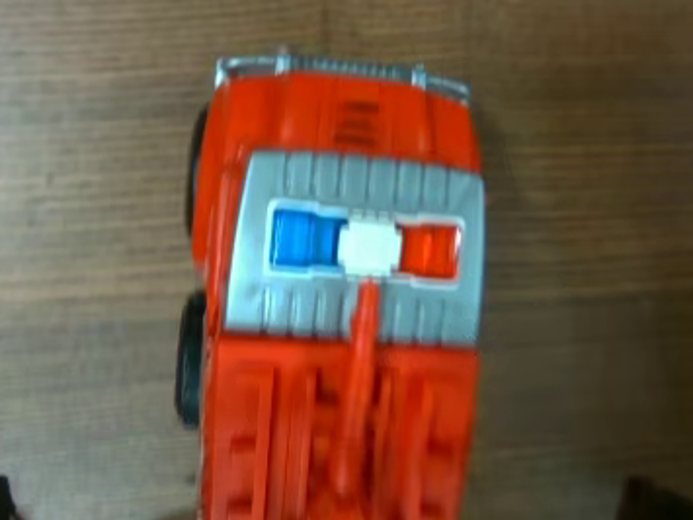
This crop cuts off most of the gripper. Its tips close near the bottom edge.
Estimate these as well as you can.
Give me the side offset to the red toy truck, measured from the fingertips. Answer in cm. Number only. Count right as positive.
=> +0.4
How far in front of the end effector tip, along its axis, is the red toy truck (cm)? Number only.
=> 2.3
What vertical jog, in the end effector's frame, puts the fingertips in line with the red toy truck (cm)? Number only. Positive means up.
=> +4.1
